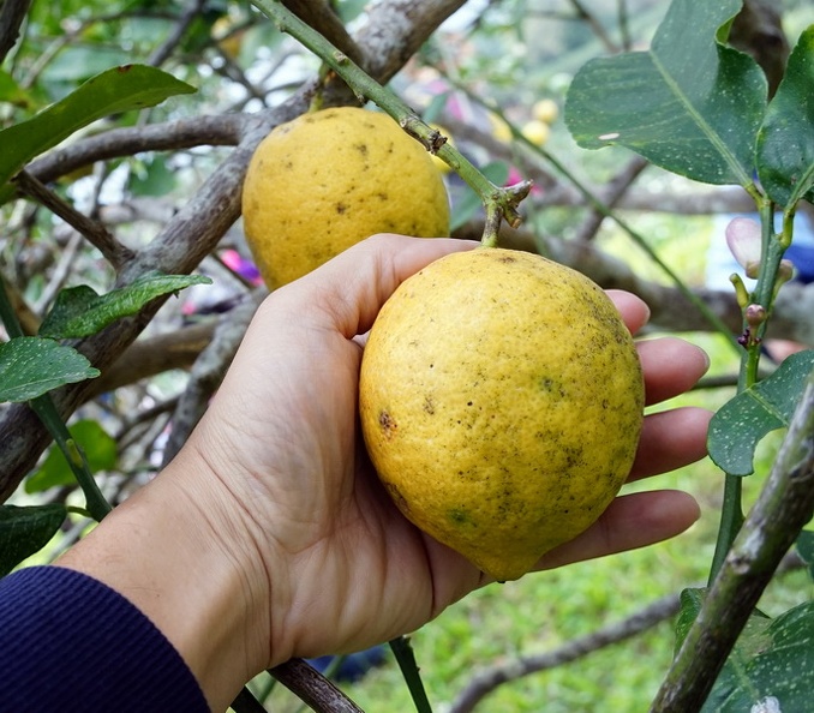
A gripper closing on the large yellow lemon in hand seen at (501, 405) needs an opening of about 3 inches.
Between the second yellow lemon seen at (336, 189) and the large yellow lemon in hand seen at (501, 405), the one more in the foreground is the large yellow lemon in hand.
